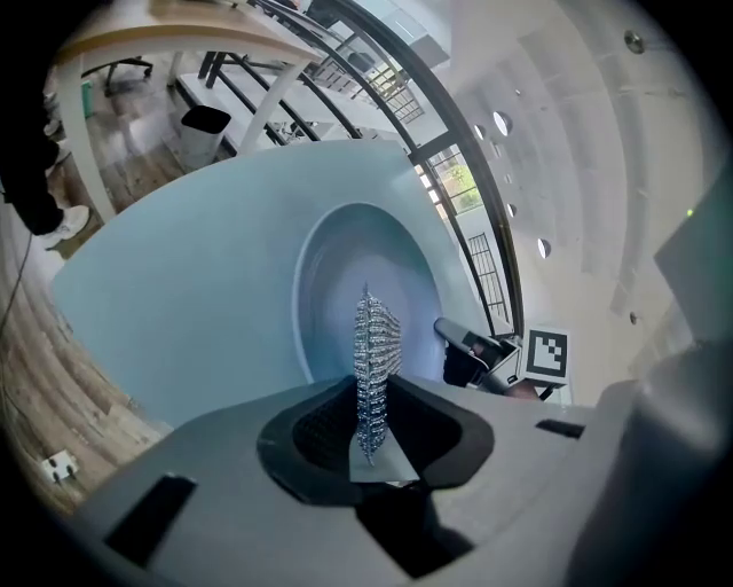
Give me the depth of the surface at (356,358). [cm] roughly 9 cm
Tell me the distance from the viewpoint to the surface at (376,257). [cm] roughly 21 cm
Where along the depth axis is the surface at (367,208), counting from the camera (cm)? roughly 17 cm
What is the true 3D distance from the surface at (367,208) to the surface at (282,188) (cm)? roughly 9 cm
